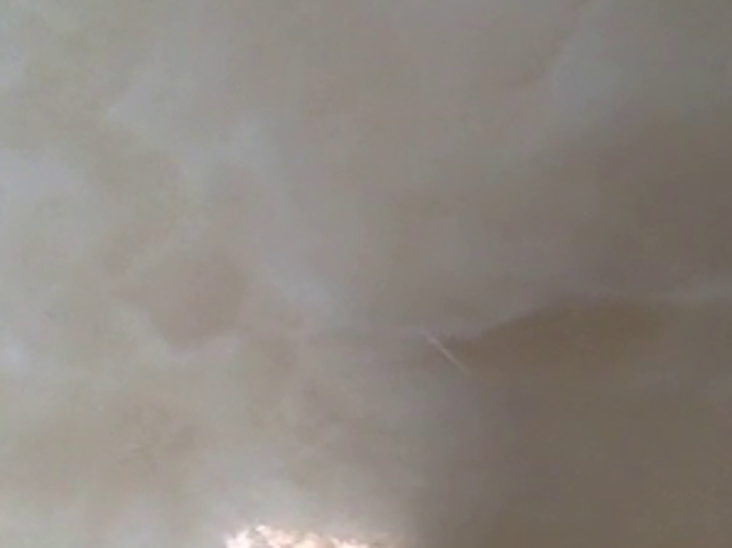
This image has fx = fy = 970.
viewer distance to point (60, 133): 0.102 m
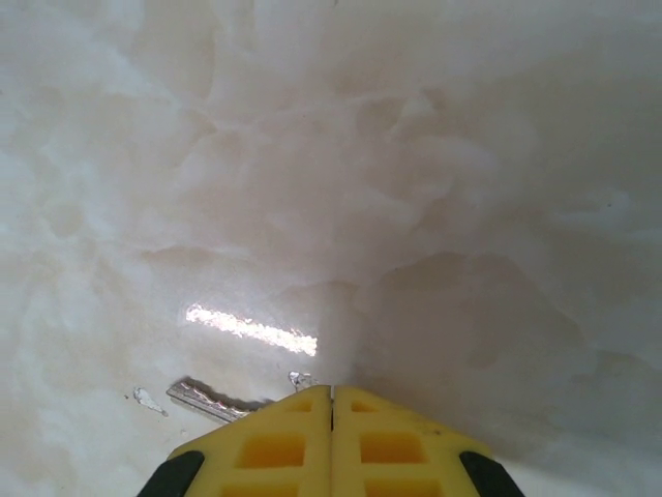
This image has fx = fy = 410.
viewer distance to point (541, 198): 0.079 m
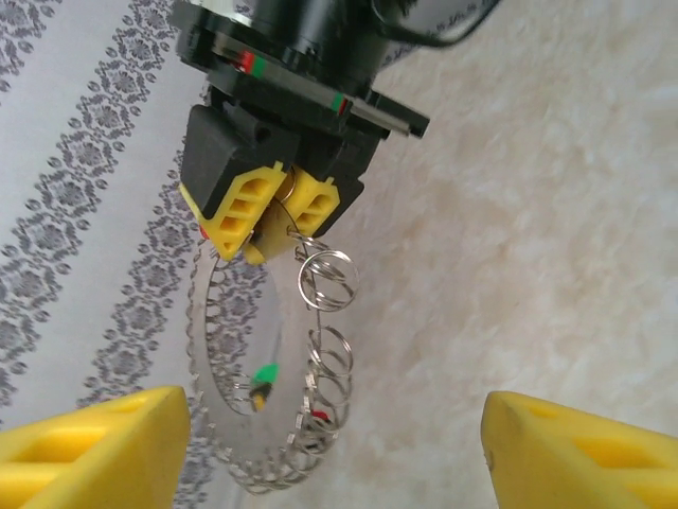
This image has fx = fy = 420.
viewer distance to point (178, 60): 0.634 m
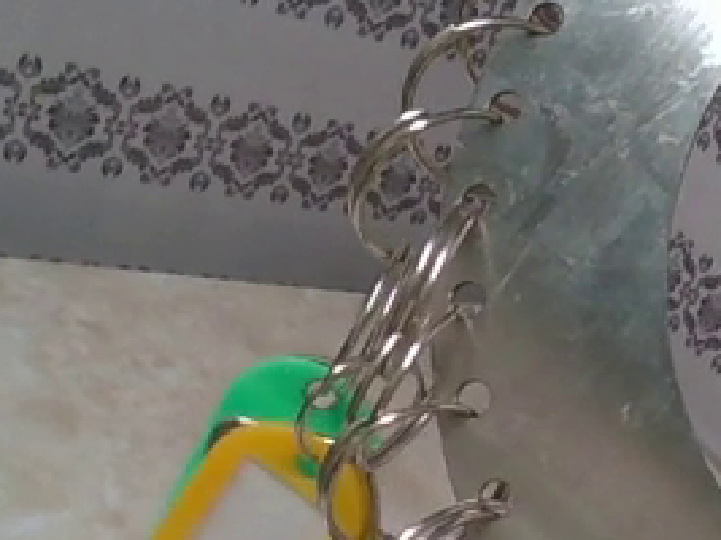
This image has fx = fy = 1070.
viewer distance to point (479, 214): 0.122 m
